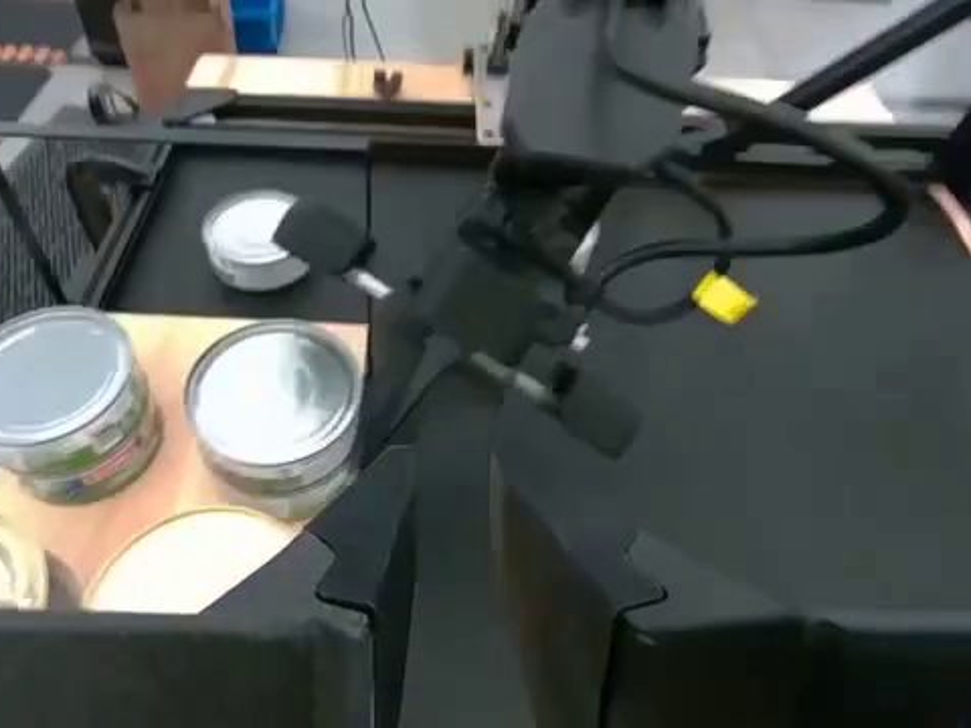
Looking at the image, is the tin at pixel (51, 397) situated on the gripper's left or right? Reply in plain English.
Going by the photo, left.
0.09m forward along the gripper axis — would that still leave it short of the tin at pixel (51, 397)? (yes/no)
yes
